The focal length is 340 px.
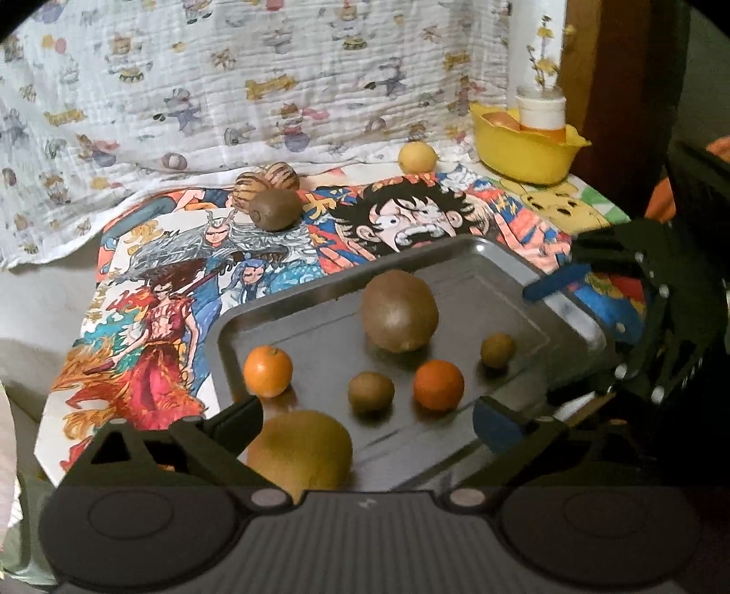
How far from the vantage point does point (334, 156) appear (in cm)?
48.3

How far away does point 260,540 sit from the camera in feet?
0.148

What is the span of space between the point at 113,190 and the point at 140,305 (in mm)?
260

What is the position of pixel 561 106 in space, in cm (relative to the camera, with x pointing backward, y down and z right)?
(-37.8, -32.0, 29.5)

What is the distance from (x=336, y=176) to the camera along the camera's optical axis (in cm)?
48.2

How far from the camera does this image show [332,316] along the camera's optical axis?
0.920 feet

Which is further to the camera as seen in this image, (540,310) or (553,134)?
(553,134)

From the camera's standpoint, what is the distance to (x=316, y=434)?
158 millimetres

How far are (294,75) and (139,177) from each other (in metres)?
0.267

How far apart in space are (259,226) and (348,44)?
29.9cm

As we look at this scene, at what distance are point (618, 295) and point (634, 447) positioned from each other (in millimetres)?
266

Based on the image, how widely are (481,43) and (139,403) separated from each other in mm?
690

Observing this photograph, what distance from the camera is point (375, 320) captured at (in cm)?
23.2

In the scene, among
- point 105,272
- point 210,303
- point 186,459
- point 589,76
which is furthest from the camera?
point 589,76

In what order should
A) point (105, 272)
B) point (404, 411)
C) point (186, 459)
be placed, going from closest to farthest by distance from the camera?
point (186, 459)
point (404, 411)
point (105, 272)

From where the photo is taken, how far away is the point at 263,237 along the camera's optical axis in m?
0.365

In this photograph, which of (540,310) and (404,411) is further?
(540,310)

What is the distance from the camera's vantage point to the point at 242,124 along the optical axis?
0.393 meters

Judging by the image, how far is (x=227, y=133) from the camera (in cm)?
39.3

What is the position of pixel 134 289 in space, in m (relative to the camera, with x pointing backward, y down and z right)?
(-0.284, -0.028, -0.238)

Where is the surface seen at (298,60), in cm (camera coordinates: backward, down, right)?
(-35.9, -35.2, -9.6)

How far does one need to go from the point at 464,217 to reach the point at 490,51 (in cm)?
36.3

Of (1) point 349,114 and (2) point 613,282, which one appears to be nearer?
(2) point 613,282
